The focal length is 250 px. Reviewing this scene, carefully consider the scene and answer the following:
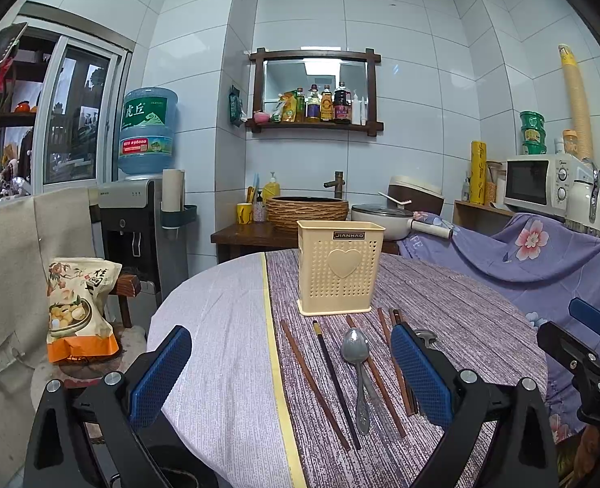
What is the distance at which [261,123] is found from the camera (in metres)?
1.243

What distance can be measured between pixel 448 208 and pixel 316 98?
0.998 m

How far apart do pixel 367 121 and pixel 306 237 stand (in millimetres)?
1125

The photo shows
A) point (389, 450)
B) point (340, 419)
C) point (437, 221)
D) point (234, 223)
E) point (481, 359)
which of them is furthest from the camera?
point (234, 223)

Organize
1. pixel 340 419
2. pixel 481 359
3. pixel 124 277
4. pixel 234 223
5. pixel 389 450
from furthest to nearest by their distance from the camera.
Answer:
1. pixel 234 223
2. pixel 124 277
3. pixel 481 359
4. pixel 340 419
5. pixel 389 450

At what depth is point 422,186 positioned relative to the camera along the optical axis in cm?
110.6

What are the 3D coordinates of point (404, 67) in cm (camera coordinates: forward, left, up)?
(113.3, -64.1, 107.4)

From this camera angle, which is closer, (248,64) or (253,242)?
(253,242)

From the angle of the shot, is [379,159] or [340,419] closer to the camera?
[340,419]

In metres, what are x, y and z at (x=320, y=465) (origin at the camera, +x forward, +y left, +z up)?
(0.148, -0.019, -0.187)

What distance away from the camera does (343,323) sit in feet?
1.293

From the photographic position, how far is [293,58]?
1182mm

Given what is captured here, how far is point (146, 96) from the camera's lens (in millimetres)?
734

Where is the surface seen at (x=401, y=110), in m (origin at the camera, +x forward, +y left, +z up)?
(1.213, -0.594, 0.777)

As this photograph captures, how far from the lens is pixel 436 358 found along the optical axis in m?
0.076

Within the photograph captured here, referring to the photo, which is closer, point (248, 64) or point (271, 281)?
point (271, 281)

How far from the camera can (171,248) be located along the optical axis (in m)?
0.979

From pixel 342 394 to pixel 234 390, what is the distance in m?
0.122

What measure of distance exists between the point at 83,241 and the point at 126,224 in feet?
0.770

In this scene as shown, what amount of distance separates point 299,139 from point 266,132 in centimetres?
19.4

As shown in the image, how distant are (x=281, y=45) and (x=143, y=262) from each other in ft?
4.748

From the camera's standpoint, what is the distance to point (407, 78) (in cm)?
115.0

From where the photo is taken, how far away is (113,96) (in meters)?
0.790
